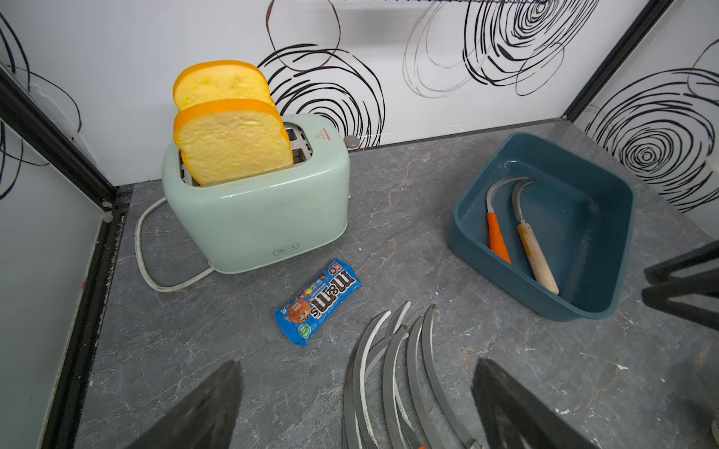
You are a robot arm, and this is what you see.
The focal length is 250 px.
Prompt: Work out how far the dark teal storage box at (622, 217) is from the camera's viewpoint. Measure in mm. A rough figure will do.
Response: Close to 449 mm.

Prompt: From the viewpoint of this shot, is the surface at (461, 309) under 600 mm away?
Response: yes

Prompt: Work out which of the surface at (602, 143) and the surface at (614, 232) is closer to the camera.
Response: The surface at (614, 232) is closer.

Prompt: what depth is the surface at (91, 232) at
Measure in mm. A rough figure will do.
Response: The camera is 451 mm from the surface at (91, 232).

